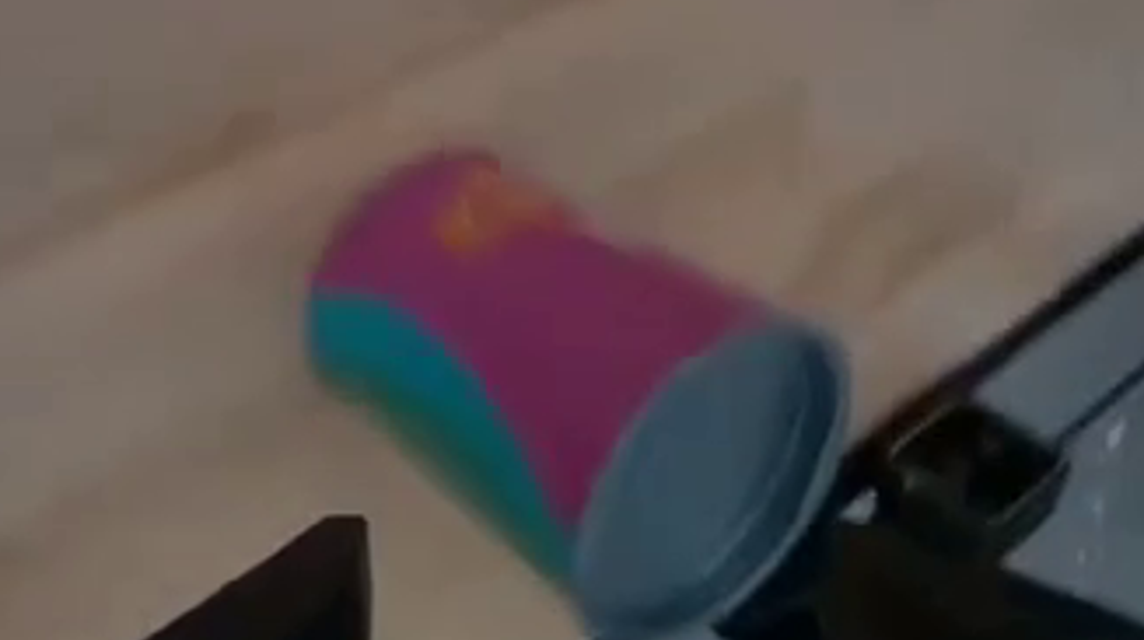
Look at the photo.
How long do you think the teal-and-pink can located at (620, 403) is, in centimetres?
~10.4cm
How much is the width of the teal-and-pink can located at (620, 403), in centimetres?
~5.4cm
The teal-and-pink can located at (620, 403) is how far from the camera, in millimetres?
~172mm
